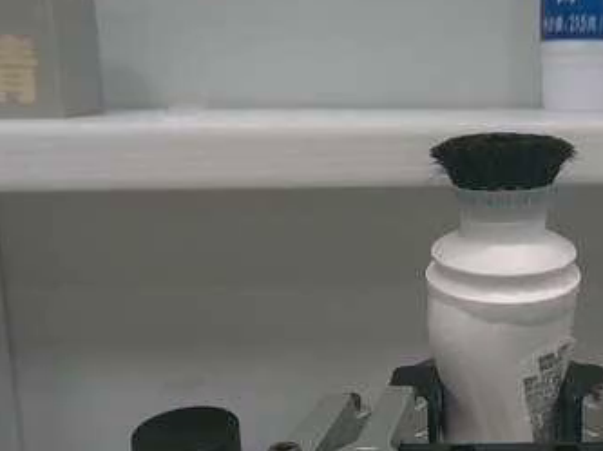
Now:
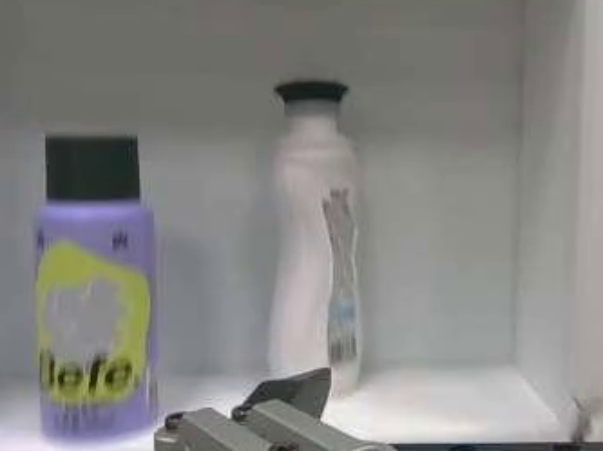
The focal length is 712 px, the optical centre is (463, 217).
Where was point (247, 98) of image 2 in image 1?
[324, 312]
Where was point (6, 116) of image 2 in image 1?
[42, 354]
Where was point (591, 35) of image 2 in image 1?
out of view
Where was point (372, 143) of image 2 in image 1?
hidden
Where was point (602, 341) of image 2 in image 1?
out of view
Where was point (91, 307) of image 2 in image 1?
out of view
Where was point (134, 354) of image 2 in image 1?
out of view
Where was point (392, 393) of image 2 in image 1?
out of view
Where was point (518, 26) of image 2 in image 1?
out of view
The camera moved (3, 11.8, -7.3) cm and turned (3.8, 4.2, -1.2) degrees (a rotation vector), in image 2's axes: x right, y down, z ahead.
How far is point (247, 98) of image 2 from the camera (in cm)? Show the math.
Match in image 1: (324, 312)
Lens distortion: small
Without the rotation = (324, 312) rotated by (-3.8, -4.2, 1.2) degrees = (264, 359)
Parallax in y = 359 - 98 = 261 px
Pixels from centre = 359 - 217 = 142 px
Depth = (focal length * move down - pixels from centre * move ahead) / parallax = (712 * 11.8 - 142 * (-7.3)) / 261 = (8401.6 - (-1036.6)) / 261 = 9438.2 / 261 = 36.2 cm
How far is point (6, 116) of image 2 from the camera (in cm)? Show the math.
Match in image 1: (42, 354)
Lens distortion: too large to triangulate
Depth ~ 33.7 cm
